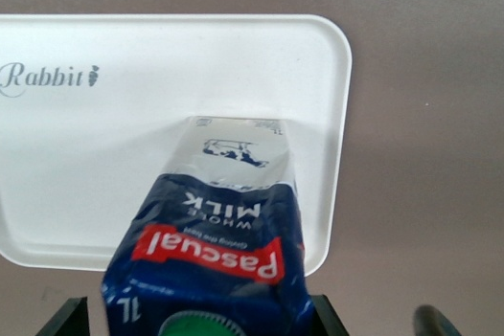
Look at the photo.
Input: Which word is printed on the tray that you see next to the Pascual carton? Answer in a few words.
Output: The word 'Rabbit'
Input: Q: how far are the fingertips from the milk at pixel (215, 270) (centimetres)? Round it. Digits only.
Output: 4
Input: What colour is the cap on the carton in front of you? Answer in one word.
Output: Green
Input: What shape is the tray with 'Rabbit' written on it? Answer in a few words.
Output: Rectangular with rounded corners
